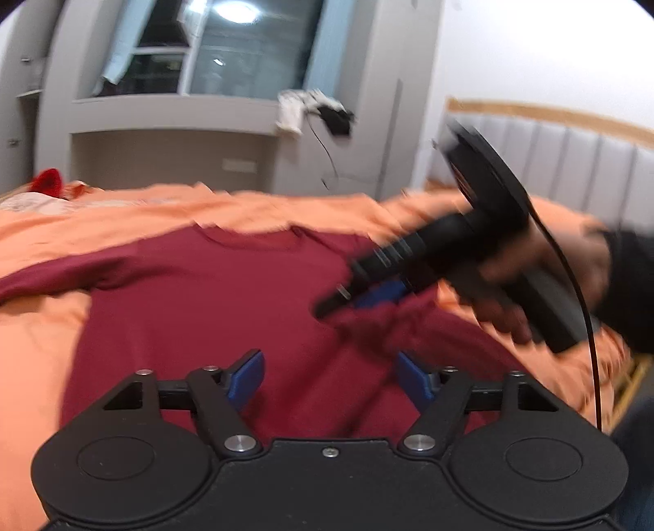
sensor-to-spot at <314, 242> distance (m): 0.52
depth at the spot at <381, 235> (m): 0.60
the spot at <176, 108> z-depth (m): 1.39
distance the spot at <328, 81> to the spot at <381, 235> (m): 2.06
